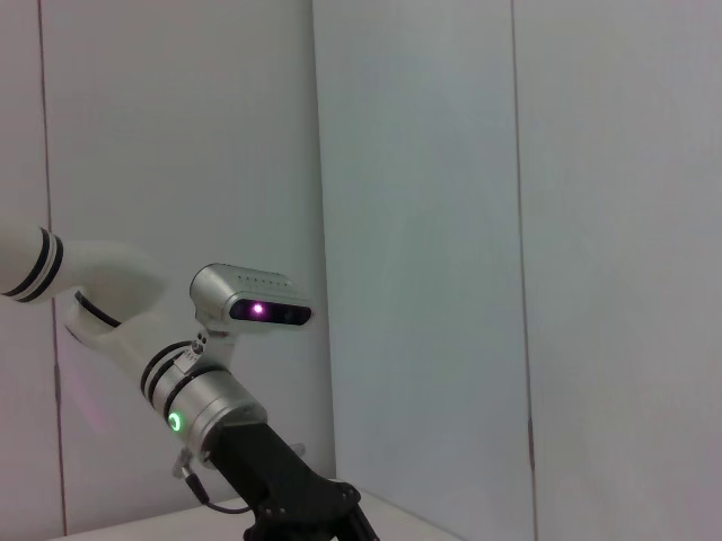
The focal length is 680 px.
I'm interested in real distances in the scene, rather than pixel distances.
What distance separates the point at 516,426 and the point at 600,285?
0.176 m

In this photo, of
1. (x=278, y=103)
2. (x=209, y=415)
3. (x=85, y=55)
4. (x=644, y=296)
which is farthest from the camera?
(x=278, y=103)

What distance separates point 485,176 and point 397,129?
17.0cm

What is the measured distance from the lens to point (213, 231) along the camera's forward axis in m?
0.927

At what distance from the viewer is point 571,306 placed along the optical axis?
1.971 ft

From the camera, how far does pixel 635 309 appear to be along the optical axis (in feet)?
1.791

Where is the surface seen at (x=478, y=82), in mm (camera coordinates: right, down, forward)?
(111, -192, 690)

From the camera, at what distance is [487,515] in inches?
27.99

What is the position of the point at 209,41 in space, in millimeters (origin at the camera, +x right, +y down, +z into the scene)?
(-215, -315, 933)

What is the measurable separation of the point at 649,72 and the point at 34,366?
0.725 metres

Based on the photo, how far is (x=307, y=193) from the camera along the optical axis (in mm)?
994

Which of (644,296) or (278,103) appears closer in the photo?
(644,296)

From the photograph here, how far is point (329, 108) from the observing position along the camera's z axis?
957 mm

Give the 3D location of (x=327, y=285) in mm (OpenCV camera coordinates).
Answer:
(-59, 18, 986)

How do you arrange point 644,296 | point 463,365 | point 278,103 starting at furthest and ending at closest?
point 278,103, point 463,365, point 644,296

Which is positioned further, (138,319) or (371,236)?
(371,236)

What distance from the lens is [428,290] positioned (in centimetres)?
77.9

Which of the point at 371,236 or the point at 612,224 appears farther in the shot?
the point at 371,236

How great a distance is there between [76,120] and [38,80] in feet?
0.195

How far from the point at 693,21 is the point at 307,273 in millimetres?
620

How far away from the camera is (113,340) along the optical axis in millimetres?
523

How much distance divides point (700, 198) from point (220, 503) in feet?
2.276

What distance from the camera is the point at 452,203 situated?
0.731 meters
